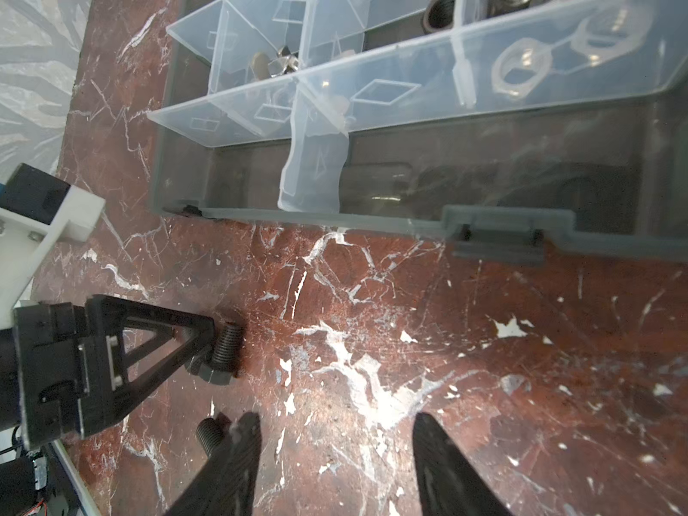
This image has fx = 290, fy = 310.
[request] farther from camera: the spot at 166,46 than the spot at 597,487? Write 1 for yes and 0 for no.
[reply] 1
[request] The spot at 536,191 is less than 320 millimetres from camera, true? Write 1 for yes and 0 for no.
[reply] 1
[request] Determine whether the spot at 464,202 or the spot at 253,40 is closer to the camera.
[reply] Pretty sure it's the spot at 464,202.
[request] What's the camera depth reading for the spot at 32,402?
[reply] Around 136 millimetres.
